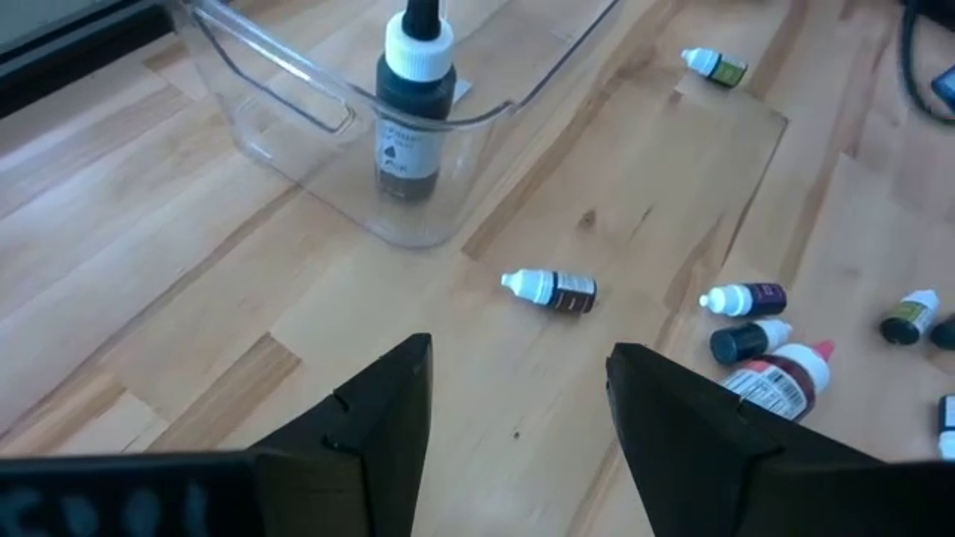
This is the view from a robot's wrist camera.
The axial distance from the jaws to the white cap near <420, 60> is 0.113 metres.
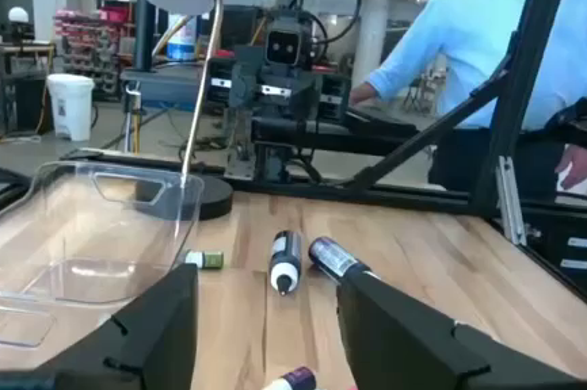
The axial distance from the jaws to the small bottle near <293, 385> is 0.153 metres.
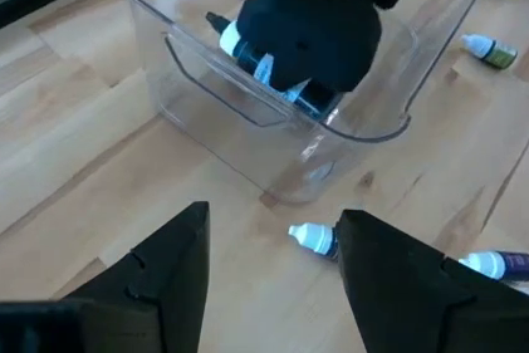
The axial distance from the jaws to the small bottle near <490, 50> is 0.276 metres.
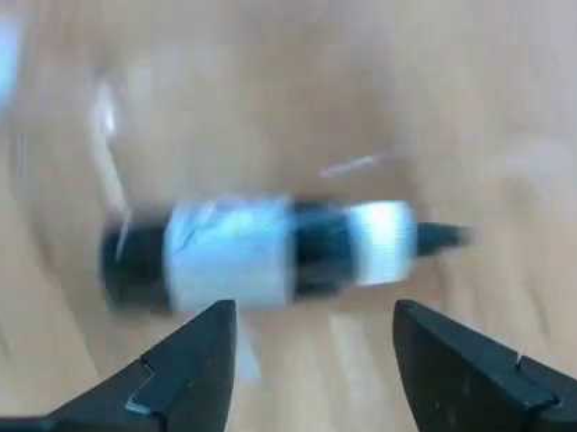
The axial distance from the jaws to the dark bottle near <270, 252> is 0.040 metres.
